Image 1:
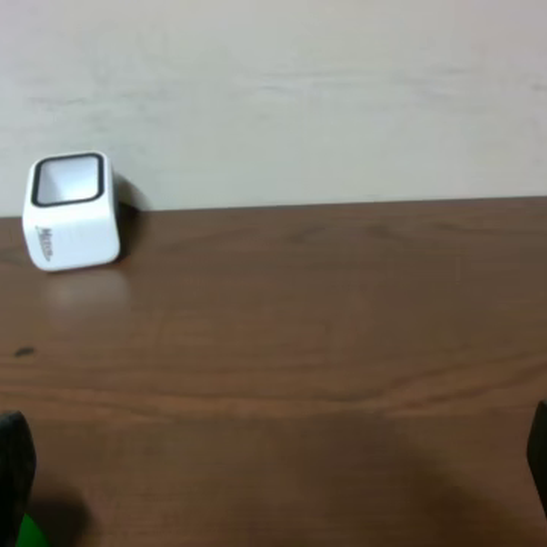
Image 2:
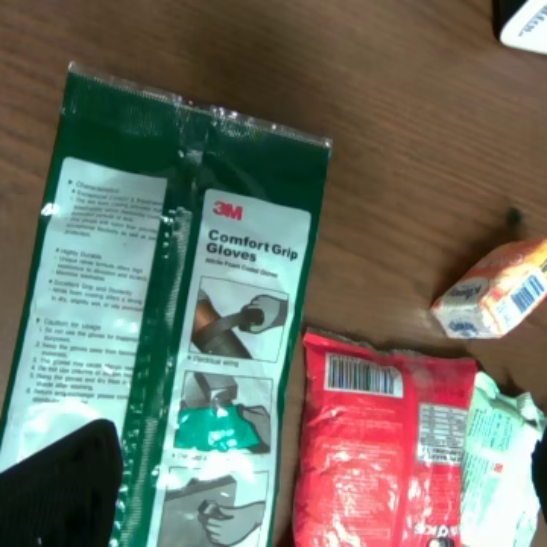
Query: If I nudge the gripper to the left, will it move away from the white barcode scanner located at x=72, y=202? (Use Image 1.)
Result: no
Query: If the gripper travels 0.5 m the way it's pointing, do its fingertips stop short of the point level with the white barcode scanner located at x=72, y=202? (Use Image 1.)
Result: no
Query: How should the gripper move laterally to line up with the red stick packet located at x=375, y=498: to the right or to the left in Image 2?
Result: right
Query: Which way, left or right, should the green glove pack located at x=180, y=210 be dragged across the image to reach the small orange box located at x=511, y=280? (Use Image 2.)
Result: right
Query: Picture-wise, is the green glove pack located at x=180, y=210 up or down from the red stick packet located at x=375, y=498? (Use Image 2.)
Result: up
